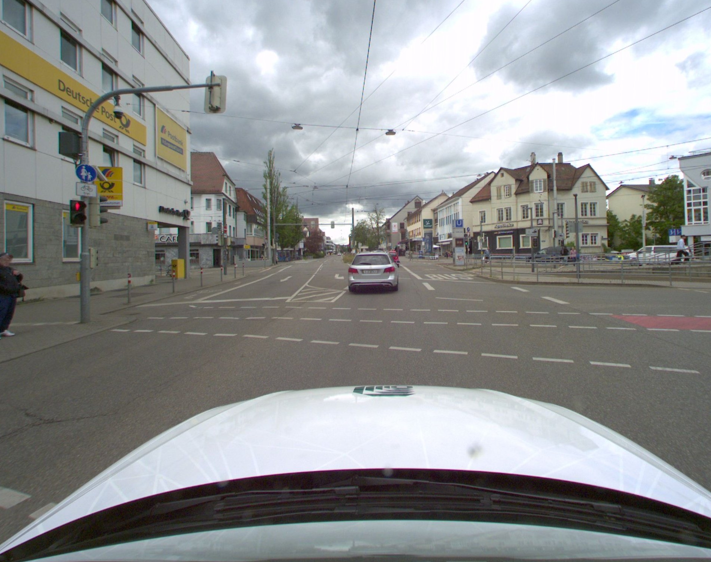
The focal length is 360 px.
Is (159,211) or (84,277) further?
(159,211)

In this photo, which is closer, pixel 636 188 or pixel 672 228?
pixel 672 228

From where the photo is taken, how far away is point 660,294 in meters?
10.9

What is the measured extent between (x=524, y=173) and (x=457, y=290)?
42133 millimetres

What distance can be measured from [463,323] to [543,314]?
2.21 metres

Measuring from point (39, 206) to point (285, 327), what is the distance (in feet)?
36.9

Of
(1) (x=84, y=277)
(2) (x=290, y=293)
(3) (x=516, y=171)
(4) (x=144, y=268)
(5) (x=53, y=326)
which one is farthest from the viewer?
(3) (x=516, y=171)

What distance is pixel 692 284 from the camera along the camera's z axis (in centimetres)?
1327

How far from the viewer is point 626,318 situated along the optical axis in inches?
295

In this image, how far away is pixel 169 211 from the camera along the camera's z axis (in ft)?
71.2

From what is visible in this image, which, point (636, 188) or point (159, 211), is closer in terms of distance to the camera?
point (159, 211)

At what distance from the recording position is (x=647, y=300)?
982 centimetres

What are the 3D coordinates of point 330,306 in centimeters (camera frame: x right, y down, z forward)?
(-65, 66, 1021)

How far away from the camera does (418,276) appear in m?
20.1

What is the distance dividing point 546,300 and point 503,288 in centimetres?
341

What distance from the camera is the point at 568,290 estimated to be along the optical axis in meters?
12.6

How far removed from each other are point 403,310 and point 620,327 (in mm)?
4509

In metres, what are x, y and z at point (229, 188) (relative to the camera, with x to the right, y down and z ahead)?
(-18.57, -13.65, 54.45)

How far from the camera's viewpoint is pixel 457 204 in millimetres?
60038

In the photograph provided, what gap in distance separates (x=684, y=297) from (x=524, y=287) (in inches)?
189

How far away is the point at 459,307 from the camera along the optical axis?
939cm

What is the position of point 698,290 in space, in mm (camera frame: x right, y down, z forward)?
(11613, 320, 11682)

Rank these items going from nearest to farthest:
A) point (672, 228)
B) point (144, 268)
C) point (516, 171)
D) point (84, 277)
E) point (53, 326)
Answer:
point (53, 326) → point (84, 277) → point (144, 268) → point (672, 228) → point (516, 171)
